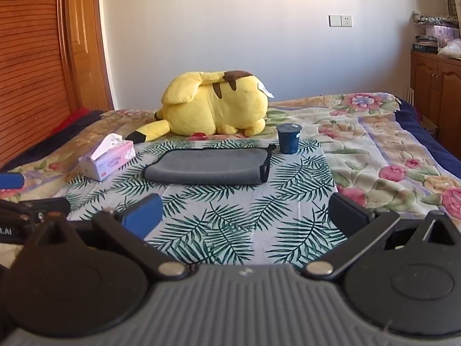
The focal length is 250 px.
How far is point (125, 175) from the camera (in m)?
0.60
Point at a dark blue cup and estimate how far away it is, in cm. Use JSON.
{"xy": [288, 131], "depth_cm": 64.0}
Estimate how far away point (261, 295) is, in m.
0.05
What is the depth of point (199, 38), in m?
1.79
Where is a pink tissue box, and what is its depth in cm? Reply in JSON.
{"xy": [99, 168], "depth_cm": 56.6}
